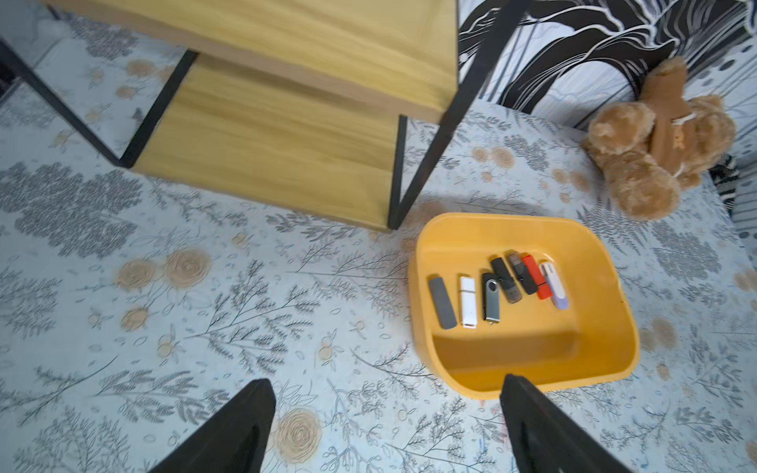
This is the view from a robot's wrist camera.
Q1. Which side of the fingers is the usb flash drive at pixel (548, 268) on, and how far over, in mm? Use a full sentence.
A1. The left/right gap between the gripper fingers and the usb flash drive at pixel (548, 268) measures 222 mm to the right.

Q2. Quick check: fingertips to the usb flash drive at pixel (548, 268), along the approach axis, how far, in mm? Use a full sentence.
A2. In the gripper's forward direction, the gap from the tips to the usb flash drive at pixel (548, 268) measures 233 mm.

Q3. How far must you still advance to be level with the white flash drive at pixel (469, 317), in mm? Use a full sentence.
A3. The remaining forward travel before the fingers are even with the white flash drive at pixel (469, 317) is 167 mm.

Q4. how far left-right is the white flash drive at pixel (469, 317) relative to the hand
[mm] Use a full sentence.
A4. To be in line with the white flash drive at pixel (469, 317), the fingertips should slide 101 mm to the right.

